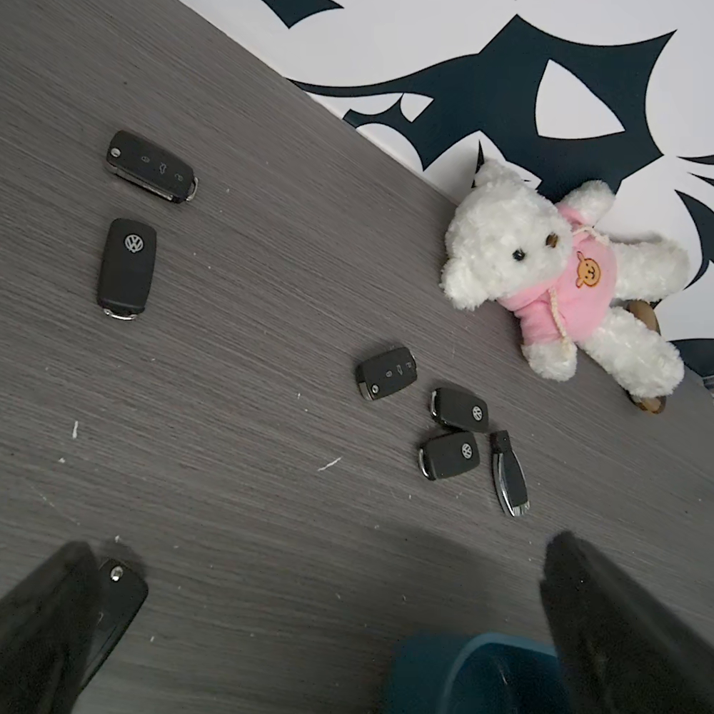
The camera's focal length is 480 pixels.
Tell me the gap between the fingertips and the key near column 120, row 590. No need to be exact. 23 cm.
